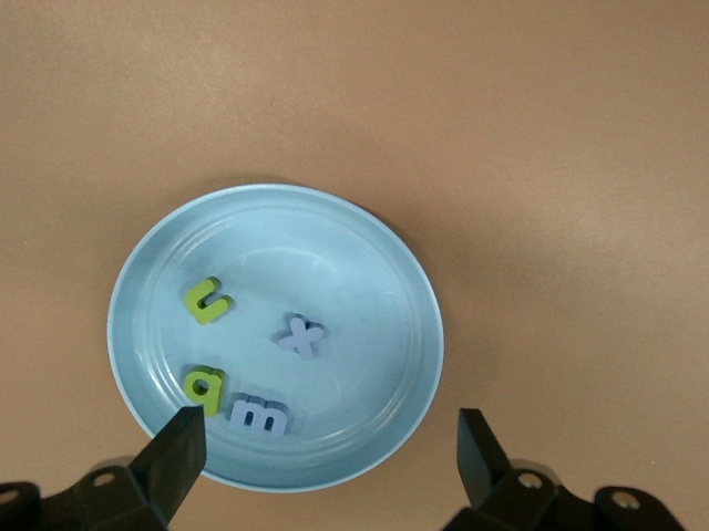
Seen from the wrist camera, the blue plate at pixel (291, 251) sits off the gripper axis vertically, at 65 millimetres up.
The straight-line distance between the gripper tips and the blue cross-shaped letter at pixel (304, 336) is 113 millimetres.
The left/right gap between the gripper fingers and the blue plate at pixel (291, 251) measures 31 millimetres to the left.
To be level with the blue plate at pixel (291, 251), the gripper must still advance 106 millimetres.
